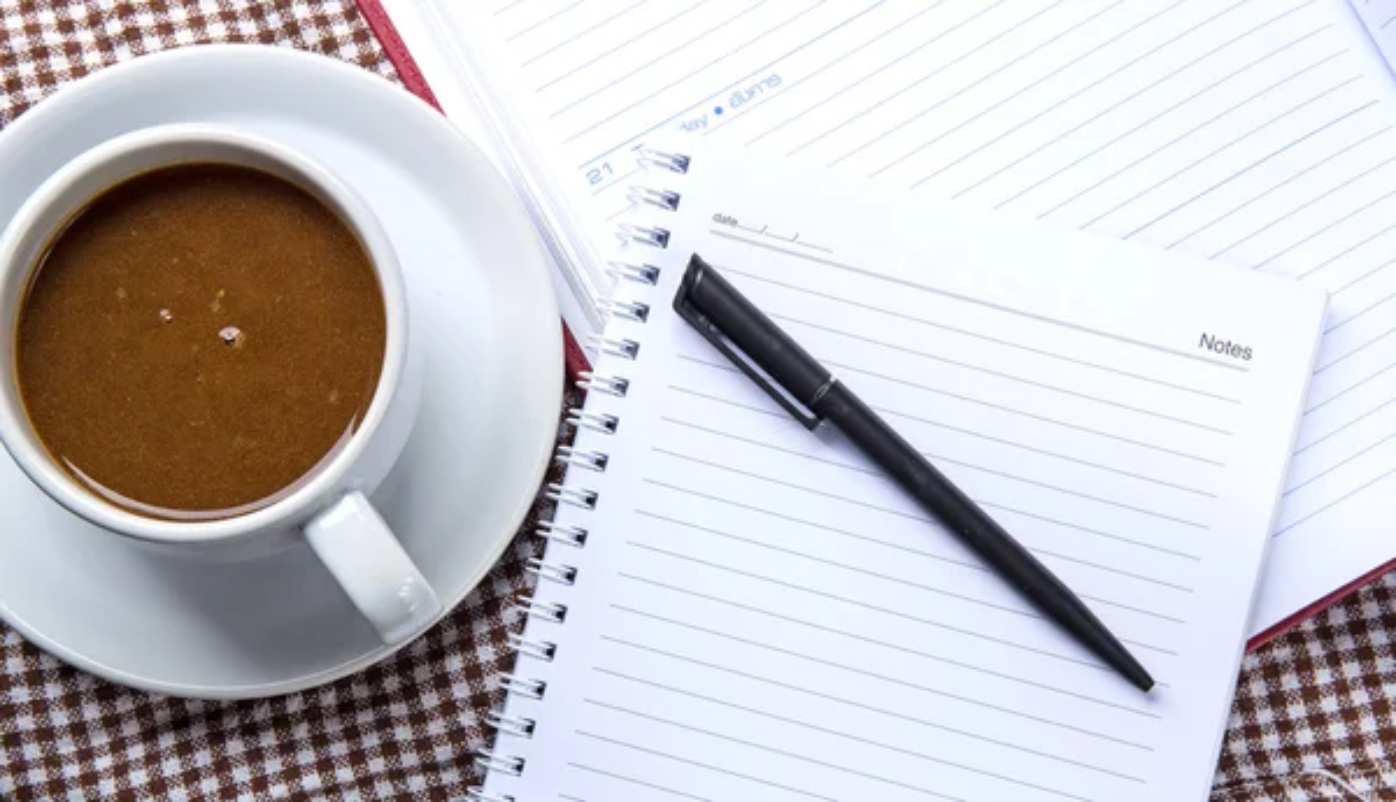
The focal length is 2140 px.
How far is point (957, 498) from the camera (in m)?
0.49
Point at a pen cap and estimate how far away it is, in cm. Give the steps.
Position in the image: (748, 331)
Edge pixels: (685, 275), (820, 391)
Apparent size = √((820 - 685)² + (391 - 275)²) = 178 px
True size ≈ 4.1 cm
Distance from the camera = focal length × true size / apparent size = 2140 × 4.1 / 178 = 49.3 cm
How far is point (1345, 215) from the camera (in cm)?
50.6
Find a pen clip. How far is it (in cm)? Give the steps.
Position in the image: (736, 352)
Edge pixels: (678, 294), (813, 428)
Apparent size = √((813 - 678)² + (428 - 294)²) = 190 px
True size ≈ 4.4 cm
Distance from the camera = focal length × true size / apparent size = 2140 × 4.4 / 190 = 49.6 cm
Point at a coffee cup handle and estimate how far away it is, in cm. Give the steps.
Position in the image: (373, 568)
Edge pixels: (329, 510), (419, 633)
Apparent size = √((419 - 329)² + (633 - 510)²) = 152 px
True size ≈ 3.0 cm
Distance from the camera = focal length × true size / apparent size = 2140 × 3.0 / 152 = 42.2 cm
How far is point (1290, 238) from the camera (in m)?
0.51
